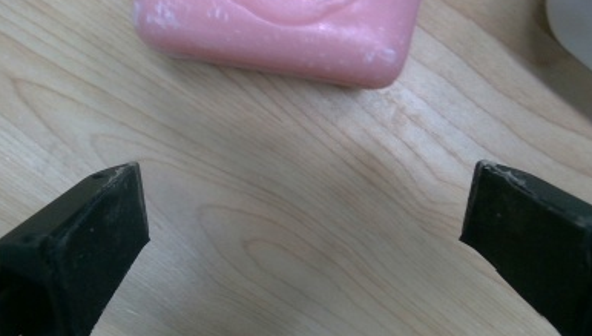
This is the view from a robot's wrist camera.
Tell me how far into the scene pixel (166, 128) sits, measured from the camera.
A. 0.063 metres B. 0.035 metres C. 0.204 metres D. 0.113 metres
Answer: D
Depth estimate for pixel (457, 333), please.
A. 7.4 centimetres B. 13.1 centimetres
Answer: B
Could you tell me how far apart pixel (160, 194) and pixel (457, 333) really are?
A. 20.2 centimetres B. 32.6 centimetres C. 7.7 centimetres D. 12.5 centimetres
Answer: D
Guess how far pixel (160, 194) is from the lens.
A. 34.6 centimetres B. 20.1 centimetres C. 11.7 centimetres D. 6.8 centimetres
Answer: C
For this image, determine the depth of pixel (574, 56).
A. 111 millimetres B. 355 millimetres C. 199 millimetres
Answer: A
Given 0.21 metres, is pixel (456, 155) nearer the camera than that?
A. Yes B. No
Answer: A
